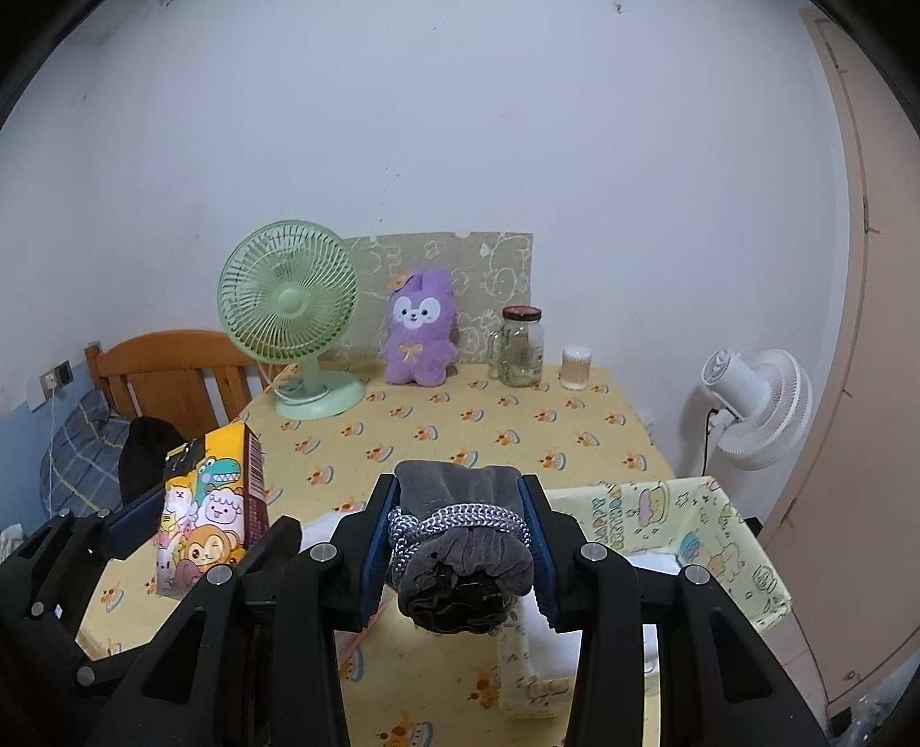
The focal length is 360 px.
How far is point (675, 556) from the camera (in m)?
0.277
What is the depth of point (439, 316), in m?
0.638
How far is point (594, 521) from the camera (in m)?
0.261
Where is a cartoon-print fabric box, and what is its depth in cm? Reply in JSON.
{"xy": [215, 512], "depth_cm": 10.4}
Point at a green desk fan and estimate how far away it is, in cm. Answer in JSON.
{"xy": [288, 284], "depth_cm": 42.7}
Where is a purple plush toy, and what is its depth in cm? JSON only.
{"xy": [420, 351], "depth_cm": 63.9}
